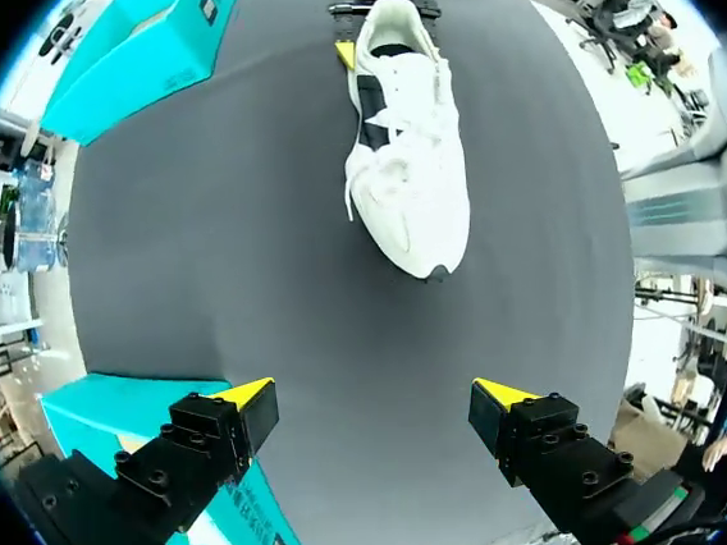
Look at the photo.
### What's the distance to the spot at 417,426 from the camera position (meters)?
Its depth is about 0.280 meters.

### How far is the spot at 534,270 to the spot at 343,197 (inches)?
~9.6 inches

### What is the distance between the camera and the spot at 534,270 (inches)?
It's roughly 11.3 inches from the lens.

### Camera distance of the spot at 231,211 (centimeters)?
26.3 centimeters from the camera.

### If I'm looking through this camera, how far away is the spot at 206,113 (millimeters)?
258 millimeters.

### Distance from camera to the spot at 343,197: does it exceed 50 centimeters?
no

